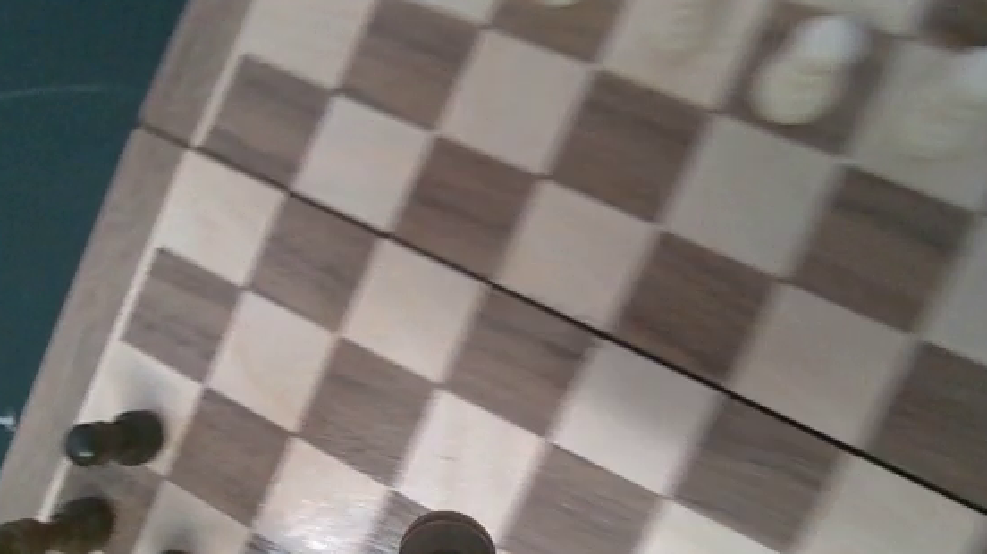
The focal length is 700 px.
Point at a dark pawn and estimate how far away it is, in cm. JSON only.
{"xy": [127, 440], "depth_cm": 18.9}
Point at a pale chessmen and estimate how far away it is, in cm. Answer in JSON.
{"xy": [801, 81], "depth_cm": 14.7}
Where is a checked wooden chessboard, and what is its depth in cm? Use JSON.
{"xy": [437, 247], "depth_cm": 18.0}
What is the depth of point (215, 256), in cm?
19.6
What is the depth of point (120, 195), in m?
0.204
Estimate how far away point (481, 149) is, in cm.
17.8
